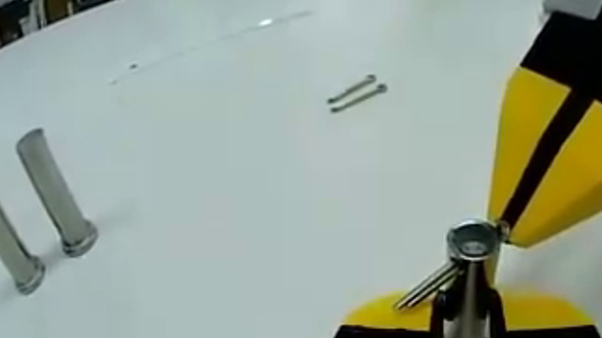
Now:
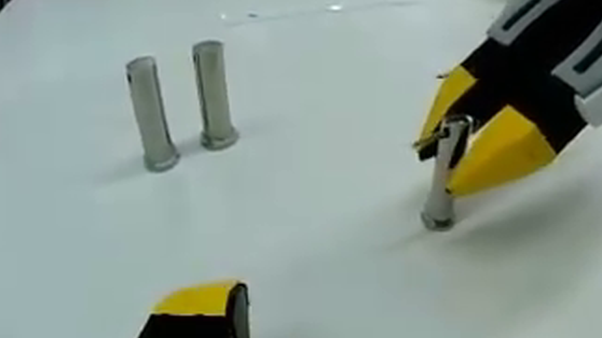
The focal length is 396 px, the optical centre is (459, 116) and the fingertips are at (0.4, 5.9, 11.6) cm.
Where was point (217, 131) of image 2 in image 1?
[70, 233]
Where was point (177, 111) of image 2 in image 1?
[26, 217]
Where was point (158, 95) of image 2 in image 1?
out of view
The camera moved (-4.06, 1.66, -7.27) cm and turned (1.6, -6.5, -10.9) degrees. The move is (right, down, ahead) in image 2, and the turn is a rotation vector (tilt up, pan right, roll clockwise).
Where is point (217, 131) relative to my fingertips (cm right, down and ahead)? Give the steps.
Match in image 1: (70, 233)
Lens distortion: too large to triangulate
Depth by eye: about 21.2 cm
Right of the camera: about -15.1 cm
Down from the camera: about 0.9 cm
From the fingertips = (right, down, depth) - fingertips = (-15.1, 0.9, 21.2) - (0.4, 5.9, 11.6) = (-15.5, -5.0, 9.6) cm
Would closing now pinch that exact spot? no
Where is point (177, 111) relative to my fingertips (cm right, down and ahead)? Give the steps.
Match in image 1: (26, 217)
Lens distortion: too large to triangulate
Depth by eye: about 23.7 cm
Right of the camera: about -20.7 cm
Down from the camera: about -0.4 cm
From the fingertips = (right, down, depth) - fingertips = (-20.7, -0.4, 23.7) - (0.4, 5.9, 11.6) = (-21.1, -6.3, 12.1) cm
Would closing now pinch that exact spot? no
